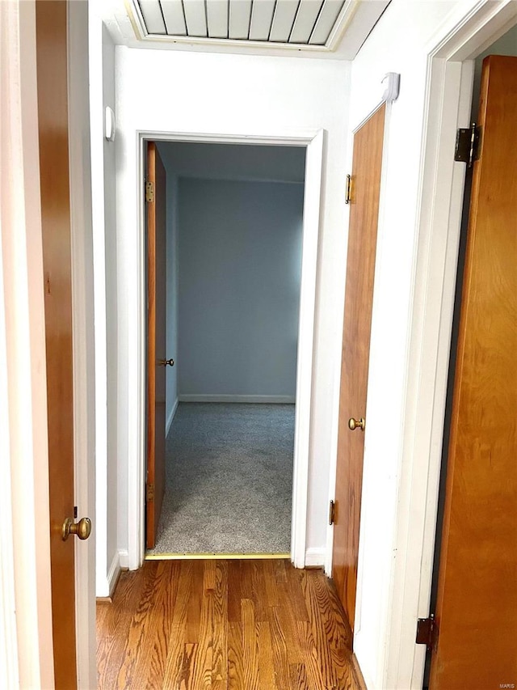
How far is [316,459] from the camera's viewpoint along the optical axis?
2.43 m

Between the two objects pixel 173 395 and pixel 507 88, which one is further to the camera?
pixel 173 395

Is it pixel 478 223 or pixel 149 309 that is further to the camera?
pixel 149 309

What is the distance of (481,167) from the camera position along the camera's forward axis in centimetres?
135

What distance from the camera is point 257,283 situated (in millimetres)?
5359

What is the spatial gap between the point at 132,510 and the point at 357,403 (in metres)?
1.22

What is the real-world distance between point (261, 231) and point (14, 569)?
4.83 meters

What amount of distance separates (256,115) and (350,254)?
0.74 metres

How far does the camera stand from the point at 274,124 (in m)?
2.19

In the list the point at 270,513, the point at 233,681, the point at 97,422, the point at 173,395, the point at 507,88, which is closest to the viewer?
the point at 507,88

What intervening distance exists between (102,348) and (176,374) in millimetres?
3234

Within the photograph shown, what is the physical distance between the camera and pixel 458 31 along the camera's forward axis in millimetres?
1205

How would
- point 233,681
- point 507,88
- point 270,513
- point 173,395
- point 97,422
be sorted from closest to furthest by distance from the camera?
point 507,88
point 233,681
point 97,422
point 270,513
point 173,395

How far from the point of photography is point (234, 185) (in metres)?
5.19

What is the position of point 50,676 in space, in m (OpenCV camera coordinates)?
(-0.35, 0.56, 0.84)

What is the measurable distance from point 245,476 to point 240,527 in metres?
0.71

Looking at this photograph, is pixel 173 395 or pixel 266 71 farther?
pixel 173 395

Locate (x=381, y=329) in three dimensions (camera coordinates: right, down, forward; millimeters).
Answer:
(423, -53, 1703)

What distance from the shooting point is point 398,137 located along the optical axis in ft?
5.23

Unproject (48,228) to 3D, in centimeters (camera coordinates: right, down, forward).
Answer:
(-33, -18, 77)

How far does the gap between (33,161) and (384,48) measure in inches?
59.6

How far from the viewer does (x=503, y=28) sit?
3.84 ft

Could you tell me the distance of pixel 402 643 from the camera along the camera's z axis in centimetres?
159
